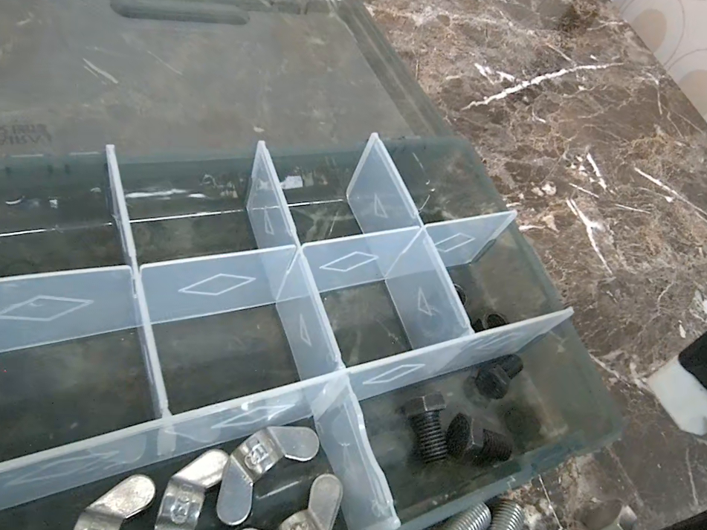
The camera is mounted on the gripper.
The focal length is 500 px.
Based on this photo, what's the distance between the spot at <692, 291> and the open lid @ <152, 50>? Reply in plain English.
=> The vector from the spot at <692, 291> to the open lid @ <152, 50> has a length of 45.8 cm.
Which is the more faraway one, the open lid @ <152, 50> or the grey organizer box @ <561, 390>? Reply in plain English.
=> Of the open lid @ <152, 50> and the grey organizer box @ <561, 390>, the one sitting further away is the open lid.
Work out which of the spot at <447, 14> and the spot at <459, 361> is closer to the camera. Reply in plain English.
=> Between the spot at <447, 14> and the spot at <459, 361>, the one closer to the camera is the spot at <459, 361>.
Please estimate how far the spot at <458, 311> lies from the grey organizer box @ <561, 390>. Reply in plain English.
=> Between the spot at <458, 311> and the grey organizer box @ <561, 390>, the distance is 9.3 cm.
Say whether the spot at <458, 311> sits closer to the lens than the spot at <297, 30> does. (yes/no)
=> Yes
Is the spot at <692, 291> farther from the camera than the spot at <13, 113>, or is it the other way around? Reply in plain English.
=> Of the spot at <692, 291> and the spot at <13, 113>, the one farther from the camera is the spot at <692, 291>.
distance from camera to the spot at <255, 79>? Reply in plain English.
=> The distance between the lens and the spot at <255, 79> is 37.7 cm.
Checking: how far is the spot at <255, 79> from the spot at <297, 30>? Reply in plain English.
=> The direct distance between the spot at <255, 79> and the spot at <297, 30> works out to 7.6 cm.
